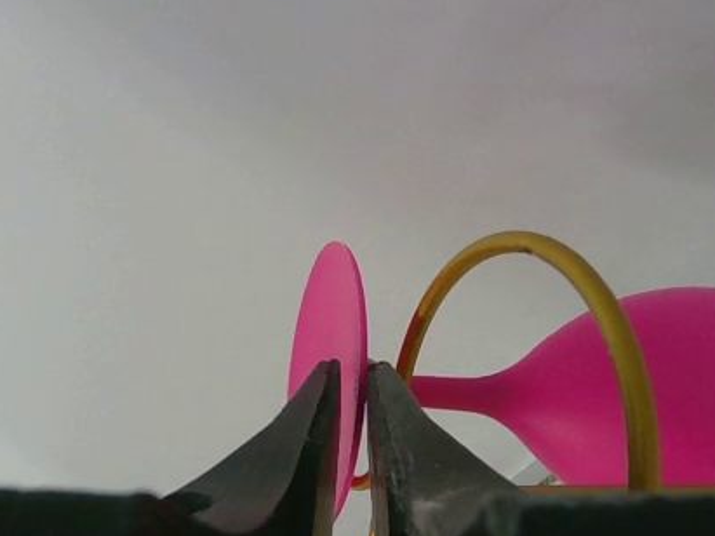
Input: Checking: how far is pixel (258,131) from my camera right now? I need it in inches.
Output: 12.3 inches
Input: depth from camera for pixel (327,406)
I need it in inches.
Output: 4.6 inches
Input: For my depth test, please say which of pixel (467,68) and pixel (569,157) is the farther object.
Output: Pixel (569,157)
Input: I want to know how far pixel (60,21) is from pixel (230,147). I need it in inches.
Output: 3.4 inches
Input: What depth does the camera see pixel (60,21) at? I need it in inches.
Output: 10.4 inches
